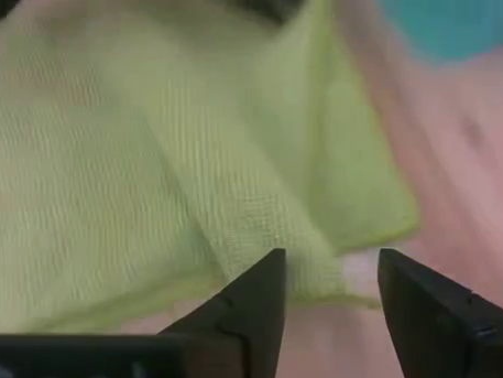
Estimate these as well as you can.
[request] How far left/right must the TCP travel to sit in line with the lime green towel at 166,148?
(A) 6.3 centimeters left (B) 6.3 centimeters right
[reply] (A) 6.3 centimeters left
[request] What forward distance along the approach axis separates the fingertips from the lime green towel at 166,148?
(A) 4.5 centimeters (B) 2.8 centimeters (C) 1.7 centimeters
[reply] (A) 4.5 centimeters
